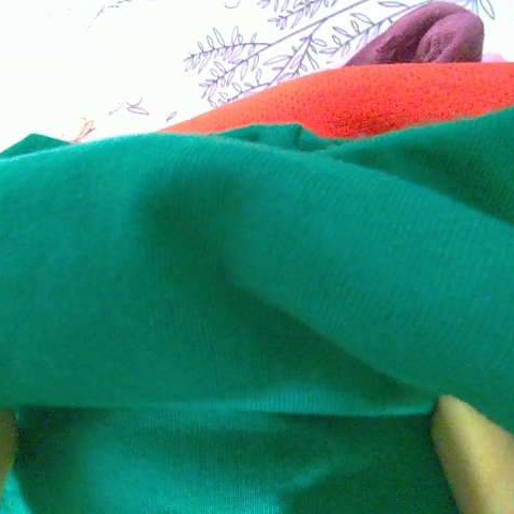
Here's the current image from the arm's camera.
I'd like the distance from the camera to the green t-shirt at [216, 278]. Measure in m. Format: JSON
=> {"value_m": 0.070}
Gripper needs to face the green t-shirt at [216, 278]. What's the shift across and up/down (m)? Format: JSON Count right and down as positive.
=> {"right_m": -0.002, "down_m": -0.039}
